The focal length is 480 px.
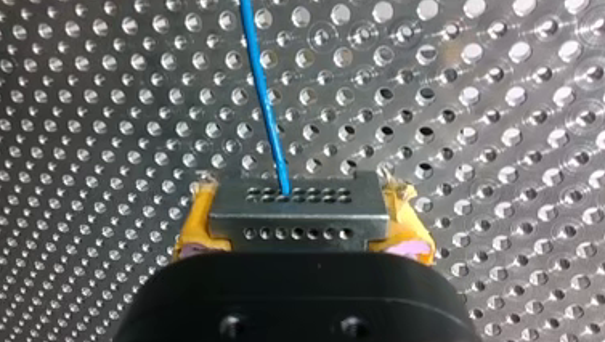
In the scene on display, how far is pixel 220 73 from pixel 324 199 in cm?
16.4

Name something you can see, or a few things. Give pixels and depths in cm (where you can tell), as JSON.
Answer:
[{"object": "blue cable", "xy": [259, 71]}, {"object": "grey connector", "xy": [296, 225], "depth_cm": 11.6}]

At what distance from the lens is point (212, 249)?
0.383ft

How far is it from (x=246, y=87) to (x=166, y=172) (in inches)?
3.36

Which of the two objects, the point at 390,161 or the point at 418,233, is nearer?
the point at 418,233

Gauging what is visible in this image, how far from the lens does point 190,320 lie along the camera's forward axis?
7.3 cm

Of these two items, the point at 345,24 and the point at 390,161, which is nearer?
the point at 345,24

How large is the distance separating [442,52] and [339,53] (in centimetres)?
4.9

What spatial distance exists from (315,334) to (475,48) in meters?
0.19

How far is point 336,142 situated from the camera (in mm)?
262

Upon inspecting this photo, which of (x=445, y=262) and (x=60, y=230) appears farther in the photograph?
(x=60, y=230)

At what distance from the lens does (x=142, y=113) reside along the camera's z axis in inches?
11.68

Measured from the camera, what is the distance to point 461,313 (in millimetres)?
81

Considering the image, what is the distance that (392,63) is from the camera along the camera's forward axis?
0.23 metres

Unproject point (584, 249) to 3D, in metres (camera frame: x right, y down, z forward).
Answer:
(0.143, 0.040, 0.247)

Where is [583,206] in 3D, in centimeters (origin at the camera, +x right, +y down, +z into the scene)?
(13.7, 1.7, 23.7)

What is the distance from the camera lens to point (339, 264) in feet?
0.28

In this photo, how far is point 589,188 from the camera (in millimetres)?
233
